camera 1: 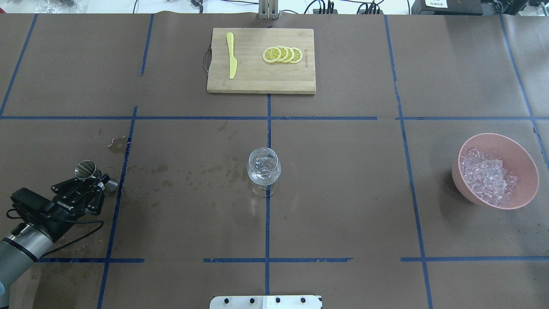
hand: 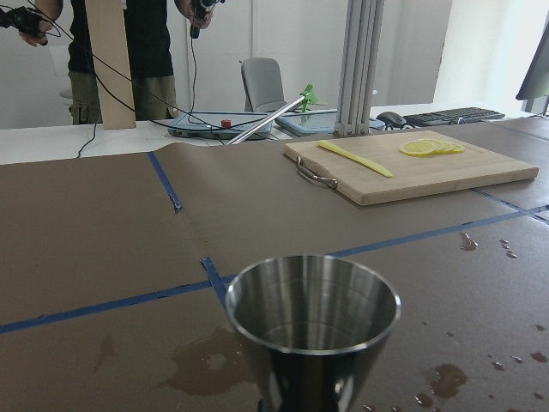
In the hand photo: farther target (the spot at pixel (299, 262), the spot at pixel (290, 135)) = spot at pixel (290, 135)
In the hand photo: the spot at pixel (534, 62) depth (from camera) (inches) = 41.8
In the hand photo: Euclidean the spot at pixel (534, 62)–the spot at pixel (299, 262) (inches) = 45.9
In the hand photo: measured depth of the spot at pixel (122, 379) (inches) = 9.9
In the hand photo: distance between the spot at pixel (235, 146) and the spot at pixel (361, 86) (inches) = 10.5
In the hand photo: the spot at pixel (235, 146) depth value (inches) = 28.6
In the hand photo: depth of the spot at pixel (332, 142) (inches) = 27.7
